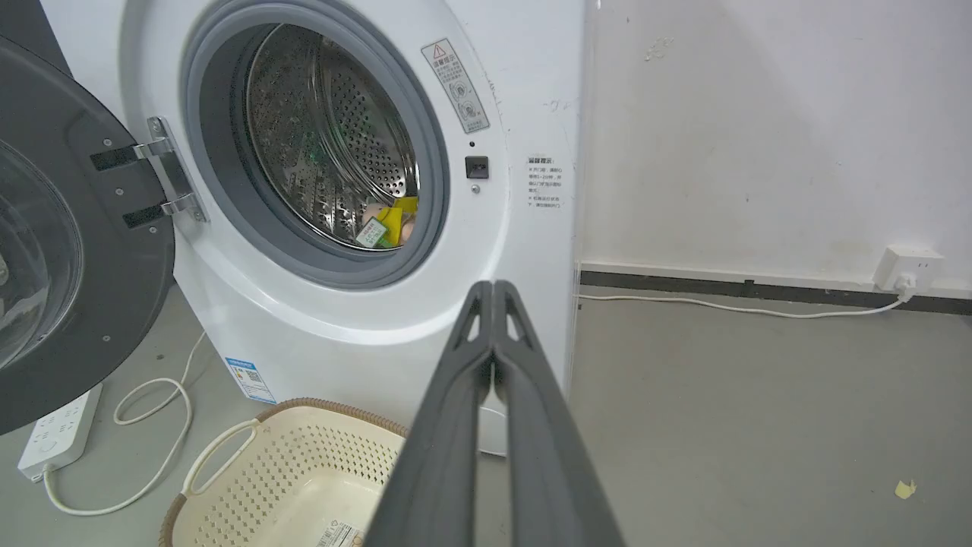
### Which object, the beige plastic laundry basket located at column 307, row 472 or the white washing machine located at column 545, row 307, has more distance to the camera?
The beige plastic laundry basket is more distant.

